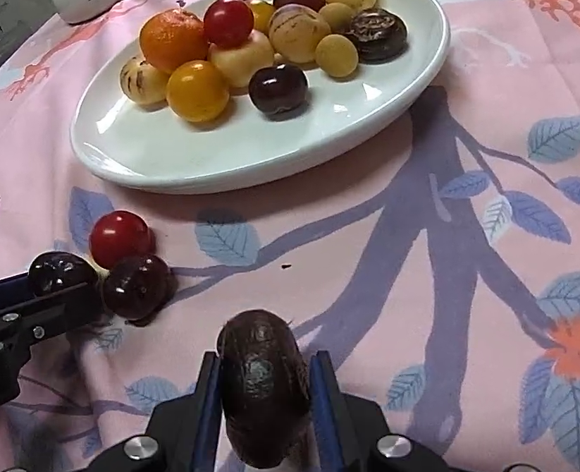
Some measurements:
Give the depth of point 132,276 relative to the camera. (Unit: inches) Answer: 7.1 in.
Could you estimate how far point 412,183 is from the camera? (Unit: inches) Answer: 7.8 in.
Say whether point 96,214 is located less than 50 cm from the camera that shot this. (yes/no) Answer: Yes.
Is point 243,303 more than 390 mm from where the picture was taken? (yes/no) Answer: No.
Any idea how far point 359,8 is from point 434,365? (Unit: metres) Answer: 0.248 m.
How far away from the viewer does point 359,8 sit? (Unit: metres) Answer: 0.278 m.
